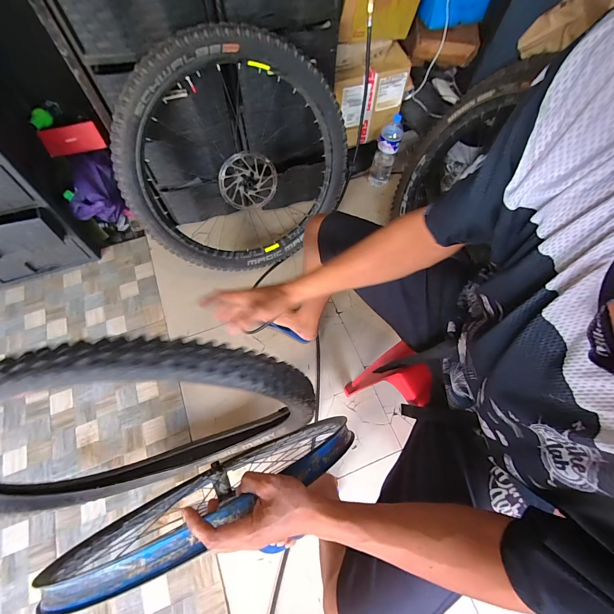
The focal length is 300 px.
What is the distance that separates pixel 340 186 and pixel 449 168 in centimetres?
54.0

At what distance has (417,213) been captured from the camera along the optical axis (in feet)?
1.433

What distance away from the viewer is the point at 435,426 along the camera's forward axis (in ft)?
1.592

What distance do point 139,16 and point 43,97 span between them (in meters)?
0.700

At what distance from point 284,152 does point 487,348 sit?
106.3 centimetres

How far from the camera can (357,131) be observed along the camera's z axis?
1.184 meters

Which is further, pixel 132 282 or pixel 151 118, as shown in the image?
pixel 132 282

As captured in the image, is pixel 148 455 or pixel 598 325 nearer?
pixel 598 325

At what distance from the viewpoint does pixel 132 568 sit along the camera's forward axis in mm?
358

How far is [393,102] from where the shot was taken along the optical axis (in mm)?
1117

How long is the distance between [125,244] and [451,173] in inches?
54.57

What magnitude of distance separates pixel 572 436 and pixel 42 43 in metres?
1.596

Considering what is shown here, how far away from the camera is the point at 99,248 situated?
1183 mm

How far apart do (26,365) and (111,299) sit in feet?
2.820

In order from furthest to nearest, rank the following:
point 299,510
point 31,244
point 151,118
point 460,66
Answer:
point 460,66, point 31,244, point 151,118, point 299,510

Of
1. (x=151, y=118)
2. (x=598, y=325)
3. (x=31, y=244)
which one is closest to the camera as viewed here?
(x=598, y=325)

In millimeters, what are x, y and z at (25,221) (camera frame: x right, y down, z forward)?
(-846, -257, 913)

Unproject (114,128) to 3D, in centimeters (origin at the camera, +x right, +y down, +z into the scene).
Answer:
(-46.8, -43.3, 73.8)

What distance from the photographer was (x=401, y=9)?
0.914m

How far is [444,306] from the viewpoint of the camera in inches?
21.82

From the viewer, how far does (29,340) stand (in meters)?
1.063

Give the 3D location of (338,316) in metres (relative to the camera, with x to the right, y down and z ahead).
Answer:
(0.116, 0.036, 1.109)
